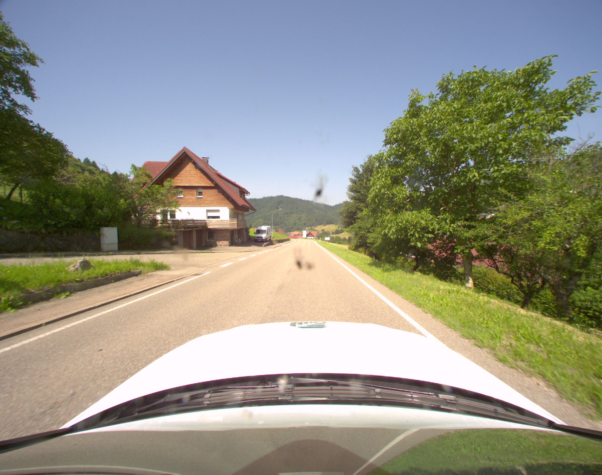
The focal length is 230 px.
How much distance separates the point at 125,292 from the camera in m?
6.14

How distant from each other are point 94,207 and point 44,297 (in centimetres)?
1017

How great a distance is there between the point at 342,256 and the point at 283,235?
53822 mm

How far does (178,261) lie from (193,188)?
17.9 m

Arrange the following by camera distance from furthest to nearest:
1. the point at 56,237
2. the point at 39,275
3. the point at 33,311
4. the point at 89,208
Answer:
the point at 89,208 > the point at 56,237 > the point at 39,275 > the point at 33,311

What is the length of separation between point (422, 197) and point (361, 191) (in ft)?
48.4

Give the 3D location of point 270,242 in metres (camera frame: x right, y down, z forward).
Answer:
(-5.99, 1.01, 39.41)

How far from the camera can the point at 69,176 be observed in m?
17.3

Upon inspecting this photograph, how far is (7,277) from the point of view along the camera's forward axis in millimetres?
5078

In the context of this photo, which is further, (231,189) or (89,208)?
(231,189)

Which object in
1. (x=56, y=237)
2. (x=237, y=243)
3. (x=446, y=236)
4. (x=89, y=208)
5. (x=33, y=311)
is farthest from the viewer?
(x=237, y=243)

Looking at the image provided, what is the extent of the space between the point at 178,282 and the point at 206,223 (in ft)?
68.4

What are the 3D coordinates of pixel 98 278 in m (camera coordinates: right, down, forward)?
(-6.13, 1.25, 6.67)

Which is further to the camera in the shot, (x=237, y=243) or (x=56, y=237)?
(x=237, y=243)

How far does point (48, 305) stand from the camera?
5022 millimetres

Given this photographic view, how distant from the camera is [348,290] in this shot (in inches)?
250

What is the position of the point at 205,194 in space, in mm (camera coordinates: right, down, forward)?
(-12252, -5083, 27802)

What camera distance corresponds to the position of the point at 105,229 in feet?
43.7

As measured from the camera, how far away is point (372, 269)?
9.28 metres

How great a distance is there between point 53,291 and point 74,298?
489 mm

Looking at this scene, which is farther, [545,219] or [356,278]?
[356,278]

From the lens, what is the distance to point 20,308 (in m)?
4.70

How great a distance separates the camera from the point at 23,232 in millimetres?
10250
